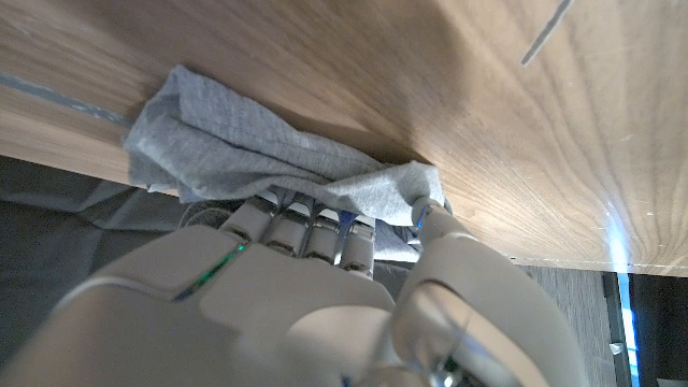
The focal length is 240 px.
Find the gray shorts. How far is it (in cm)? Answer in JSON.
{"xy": [269, 161], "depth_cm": 10.5}
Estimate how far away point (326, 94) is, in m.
0.096
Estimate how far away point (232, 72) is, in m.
0.089
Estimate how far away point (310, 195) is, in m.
0.113
